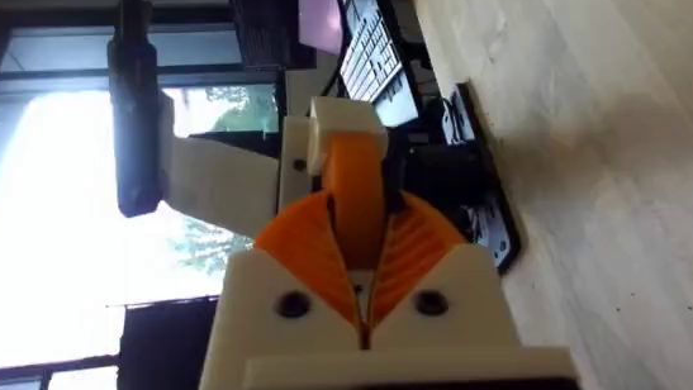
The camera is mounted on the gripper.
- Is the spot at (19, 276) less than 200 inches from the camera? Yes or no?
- yes
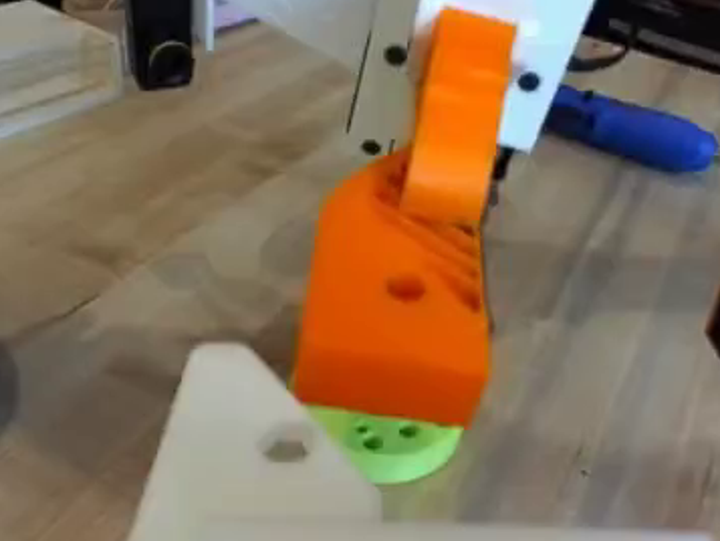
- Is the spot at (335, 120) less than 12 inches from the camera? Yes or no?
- no
